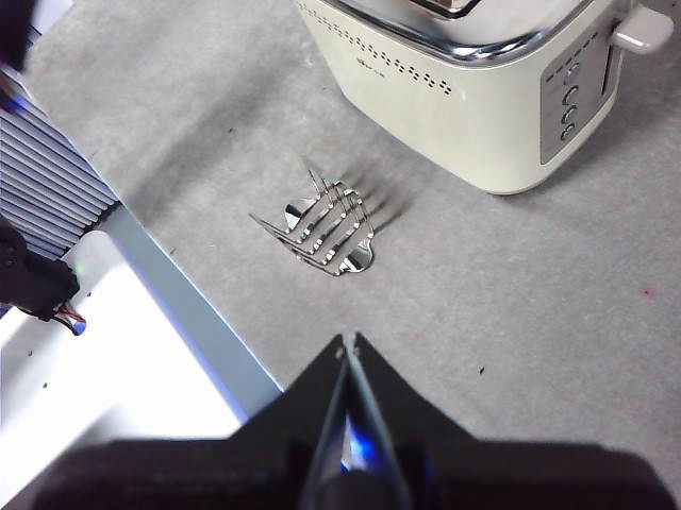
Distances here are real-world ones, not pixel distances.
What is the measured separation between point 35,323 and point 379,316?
42.4 centimetres

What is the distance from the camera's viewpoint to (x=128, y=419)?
47.3 centimetres

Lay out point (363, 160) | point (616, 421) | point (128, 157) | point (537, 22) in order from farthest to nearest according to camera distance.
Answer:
point (128, 157), point (363, 160), point (616, 421), point (537, 22)

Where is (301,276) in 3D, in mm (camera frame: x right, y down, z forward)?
(-46, 23, 468)

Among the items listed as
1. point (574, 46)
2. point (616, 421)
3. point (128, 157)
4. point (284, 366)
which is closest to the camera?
point (574, 46)

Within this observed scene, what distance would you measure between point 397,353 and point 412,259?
85mm

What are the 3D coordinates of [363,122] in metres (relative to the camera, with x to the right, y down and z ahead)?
(0.015, -0.139, 0.509)

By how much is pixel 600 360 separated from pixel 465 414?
106mm

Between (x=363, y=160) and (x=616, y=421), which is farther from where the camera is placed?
(x=363, y=160)

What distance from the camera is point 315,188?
501mm

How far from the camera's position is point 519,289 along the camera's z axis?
0.388 meters

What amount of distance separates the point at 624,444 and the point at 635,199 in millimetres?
186

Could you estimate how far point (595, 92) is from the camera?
0.345 meters

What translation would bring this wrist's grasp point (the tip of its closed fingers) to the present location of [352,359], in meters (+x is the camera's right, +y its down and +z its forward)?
(0.000, -0.005, -0.011)

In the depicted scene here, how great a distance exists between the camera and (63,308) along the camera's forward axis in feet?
1.815

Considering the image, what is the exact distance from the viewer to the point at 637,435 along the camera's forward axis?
325 millimetres

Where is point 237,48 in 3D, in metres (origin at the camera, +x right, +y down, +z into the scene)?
(-0.145, -0.268, 0.628)

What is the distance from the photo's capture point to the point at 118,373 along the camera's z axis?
498 millimetres

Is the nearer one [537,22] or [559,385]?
[537,22]

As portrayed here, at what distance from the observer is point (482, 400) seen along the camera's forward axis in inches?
14.50

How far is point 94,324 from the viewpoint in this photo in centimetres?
53.5

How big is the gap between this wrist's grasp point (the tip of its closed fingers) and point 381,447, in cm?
4.0

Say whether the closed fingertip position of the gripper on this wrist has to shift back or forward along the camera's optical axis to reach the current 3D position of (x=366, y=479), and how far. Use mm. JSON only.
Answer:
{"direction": "back", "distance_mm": 49}

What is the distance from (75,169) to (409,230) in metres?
1.498

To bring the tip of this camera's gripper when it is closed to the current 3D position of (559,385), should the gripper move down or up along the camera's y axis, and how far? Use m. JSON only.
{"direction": "down", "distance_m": 0.067}

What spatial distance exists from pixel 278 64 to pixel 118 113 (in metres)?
0.249

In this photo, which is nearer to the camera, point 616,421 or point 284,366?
point 616,421
